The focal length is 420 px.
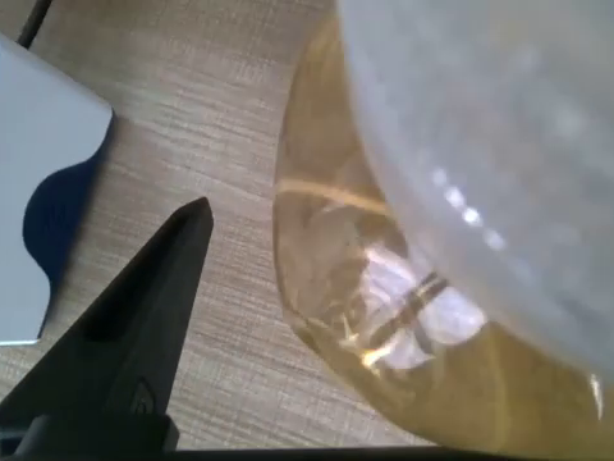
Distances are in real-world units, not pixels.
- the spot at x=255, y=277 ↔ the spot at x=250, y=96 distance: 0.083 m
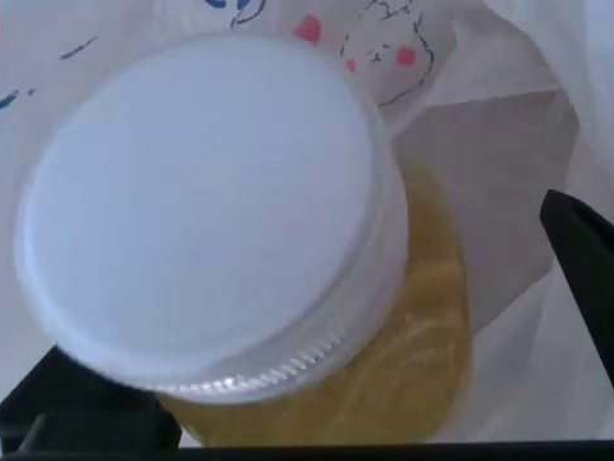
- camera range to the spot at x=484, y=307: 0.184 m
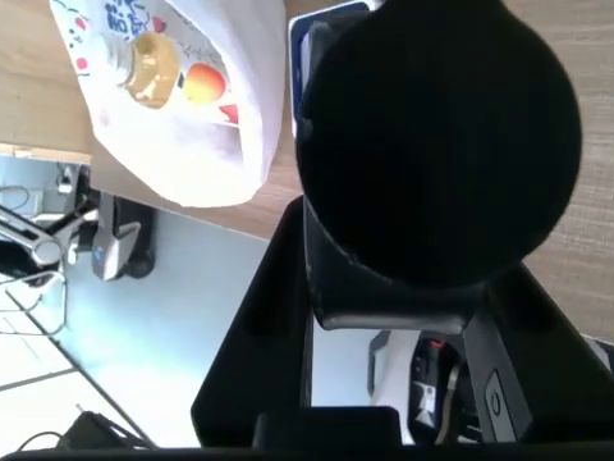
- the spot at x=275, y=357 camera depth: 0.078 m
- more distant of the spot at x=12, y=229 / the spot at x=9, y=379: the spot at x=9, y=379
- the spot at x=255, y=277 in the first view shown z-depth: 0.184 m
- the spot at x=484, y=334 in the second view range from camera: 0.181 m
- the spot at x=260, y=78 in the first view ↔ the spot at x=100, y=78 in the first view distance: 0.076 m
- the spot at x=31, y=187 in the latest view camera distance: 2.828 m
